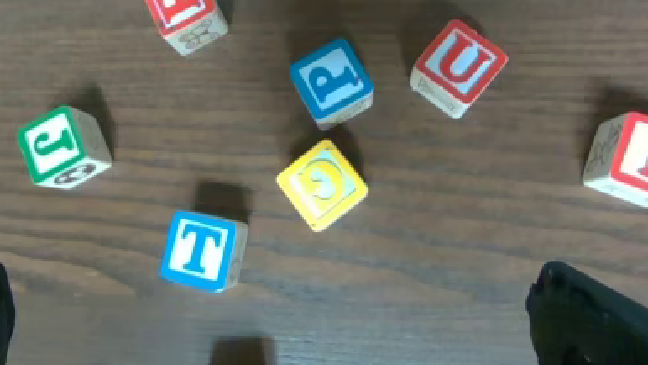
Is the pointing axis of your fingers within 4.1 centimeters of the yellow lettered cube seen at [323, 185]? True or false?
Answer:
false
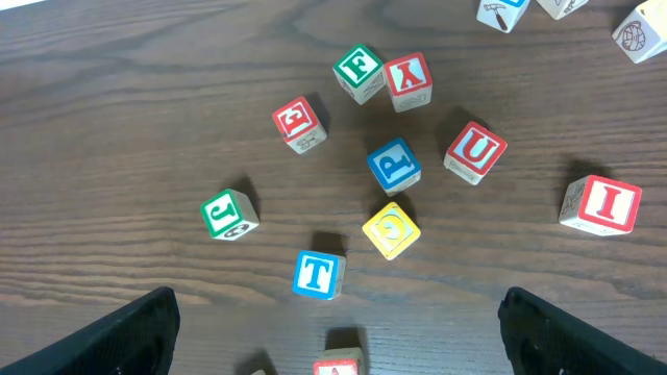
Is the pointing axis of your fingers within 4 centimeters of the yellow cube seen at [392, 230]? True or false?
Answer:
false
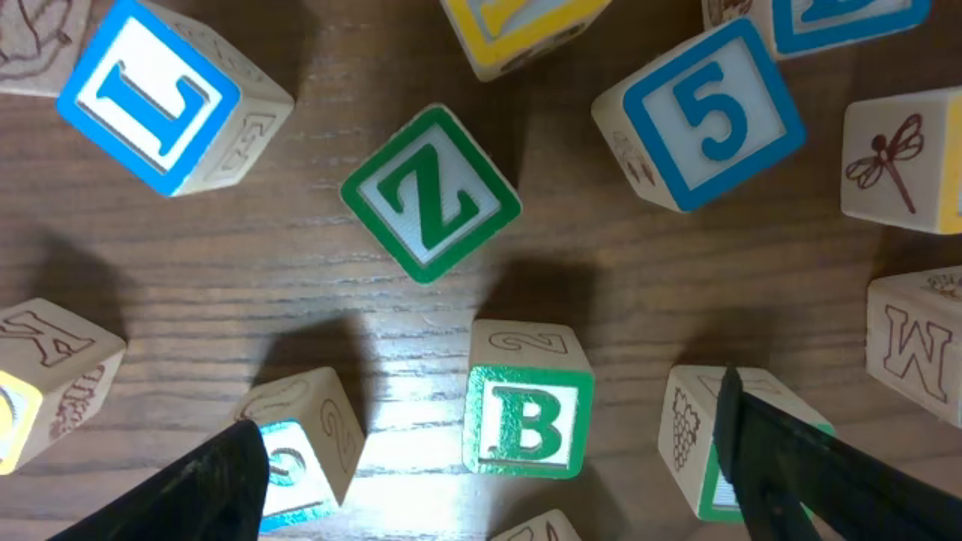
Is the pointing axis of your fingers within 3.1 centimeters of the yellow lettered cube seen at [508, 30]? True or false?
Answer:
false
